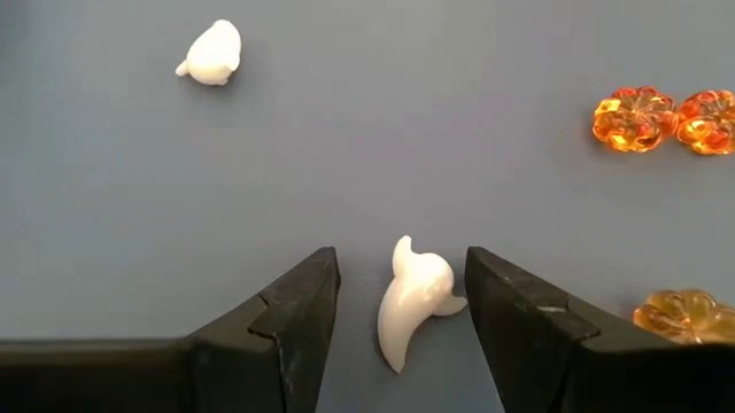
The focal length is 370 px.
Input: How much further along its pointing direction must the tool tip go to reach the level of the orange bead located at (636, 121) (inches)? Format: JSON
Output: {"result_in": 1.1}
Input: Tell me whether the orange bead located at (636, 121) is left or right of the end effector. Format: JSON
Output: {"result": "right"}
